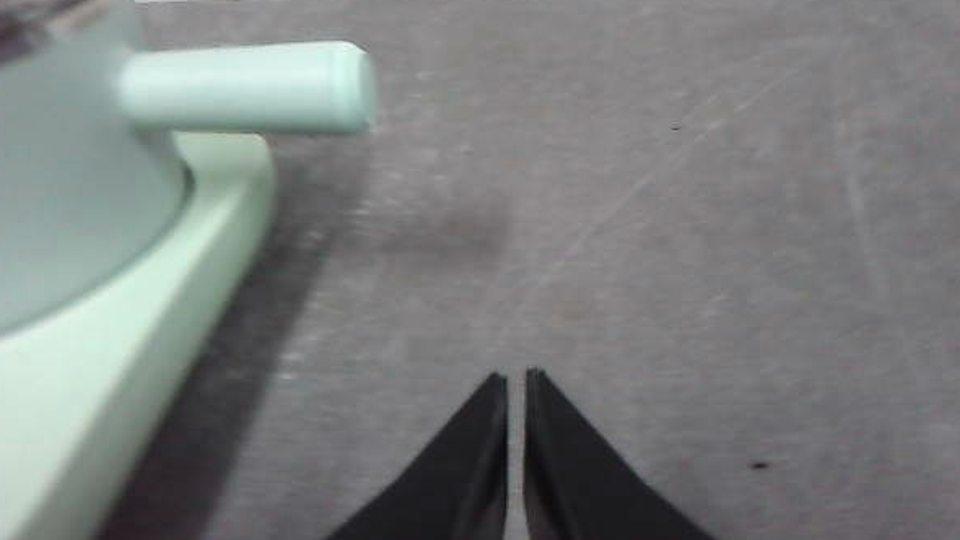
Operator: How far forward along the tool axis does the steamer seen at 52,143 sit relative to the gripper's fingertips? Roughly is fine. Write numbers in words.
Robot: Twelve centimetres
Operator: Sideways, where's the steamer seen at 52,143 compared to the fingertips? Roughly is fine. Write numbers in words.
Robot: Left: fourteen centimetres
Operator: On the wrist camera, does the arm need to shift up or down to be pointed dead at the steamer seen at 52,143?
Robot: Up
